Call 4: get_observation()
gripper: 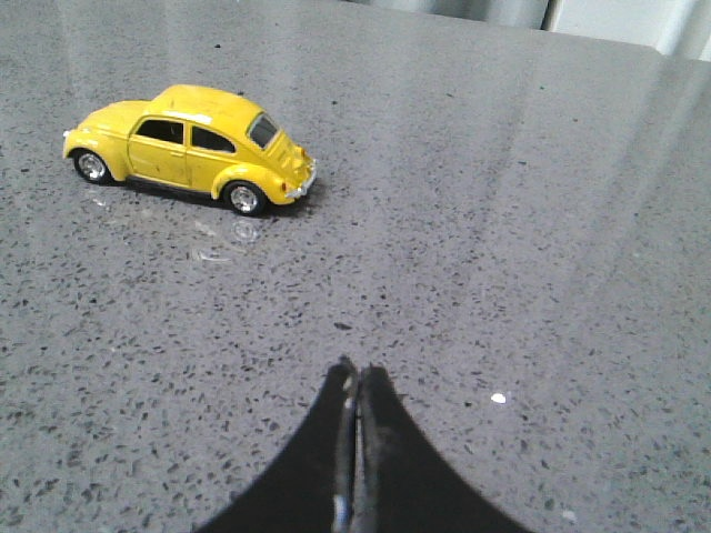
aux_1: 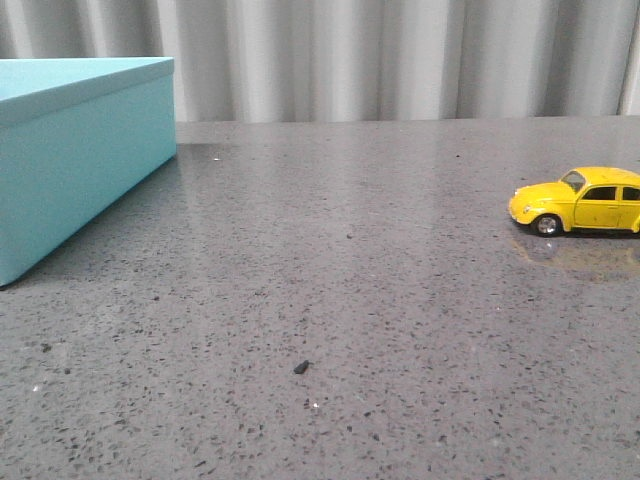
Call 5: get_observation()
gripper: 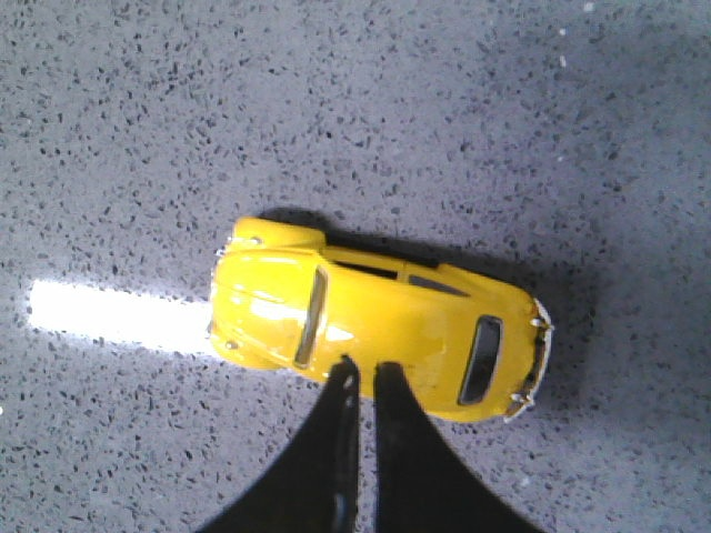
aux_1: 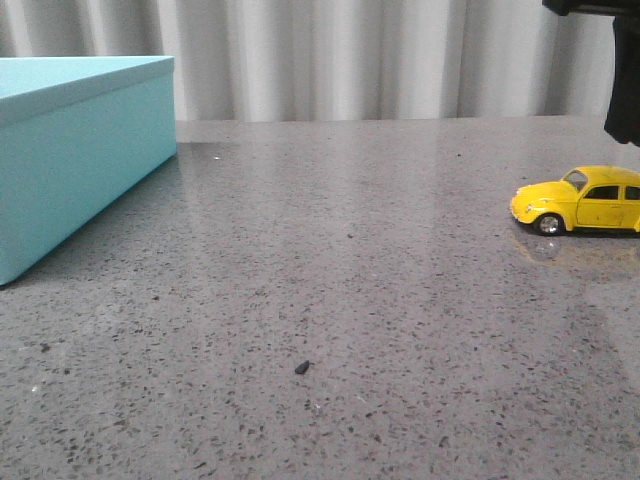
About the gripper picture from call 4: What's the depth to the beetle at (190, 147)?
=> 23.0 centimetres
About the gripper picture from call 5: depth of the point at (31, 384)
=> 19.5 centimetres
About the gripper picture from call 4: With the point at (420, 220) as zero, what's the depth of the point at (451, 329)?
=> -5.7 centimetres
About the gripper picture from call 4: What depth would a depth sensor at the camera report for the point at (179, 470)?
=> 14.4 centimetres
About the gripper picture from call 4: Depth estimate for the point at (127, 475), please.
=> 14.1 centimetres
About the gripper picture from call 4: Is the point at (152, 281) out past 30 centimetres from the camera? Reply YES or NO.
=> NO
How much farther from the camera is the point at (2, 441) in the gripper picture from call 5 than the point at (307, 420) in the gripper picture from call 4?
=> 10.7 centimetres
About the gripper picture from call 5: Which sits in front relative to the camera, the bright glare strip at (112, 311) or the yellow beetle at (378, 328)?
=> The yellow beetle
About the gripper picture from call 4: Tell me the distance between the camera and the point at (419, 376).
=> 18.0 centimetres
